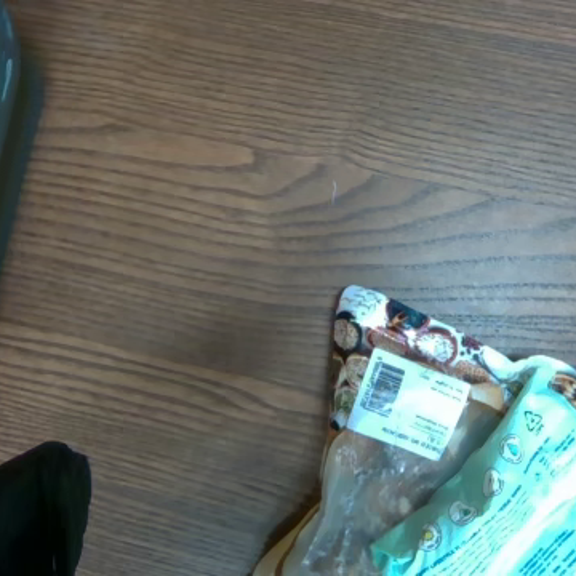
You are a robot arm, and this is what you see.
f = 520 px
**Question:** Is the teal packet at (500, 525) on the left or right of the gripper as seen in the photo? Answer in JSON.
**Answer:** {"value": "right"}

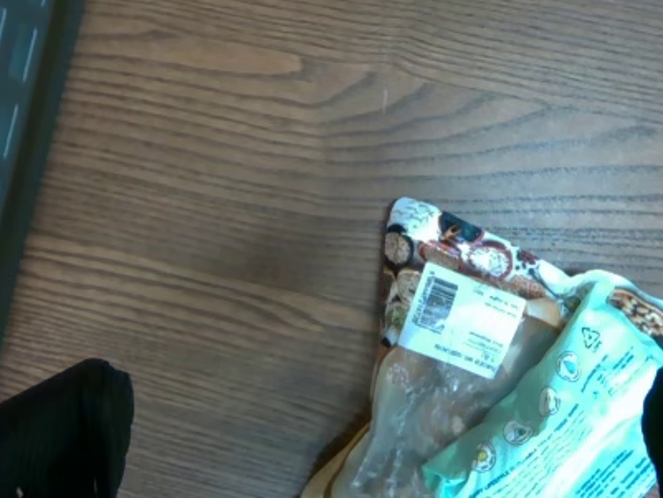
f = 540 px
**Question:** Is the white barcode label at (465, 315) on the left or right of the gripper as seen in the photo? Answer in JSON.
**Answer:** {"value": "right"}

